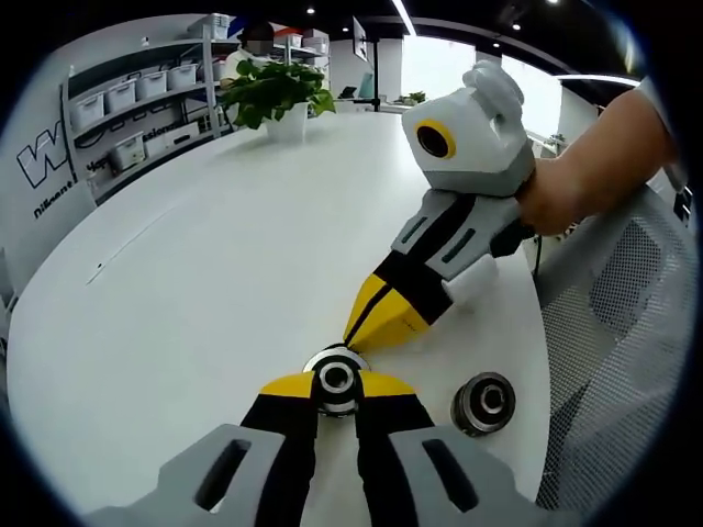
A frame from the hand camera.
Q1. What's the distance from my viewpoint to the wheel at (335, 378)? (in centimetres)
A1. About 12.6 centimeters from the camera.

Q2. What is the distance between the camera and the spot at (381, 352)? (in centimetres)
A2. I'd estimate 15.4 centimeters.

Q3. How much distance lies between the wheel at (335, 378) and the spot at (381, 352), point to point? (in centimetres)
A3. 4.2 centimeters or so.

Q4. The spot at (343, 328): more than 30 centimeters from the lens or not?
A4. No

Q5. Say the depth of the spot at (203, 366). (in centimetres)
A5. Its depth is about 13.9 centimeters.

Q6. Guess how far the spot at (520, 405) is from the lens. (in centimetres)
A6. About 11.2 centimeters from the camera.

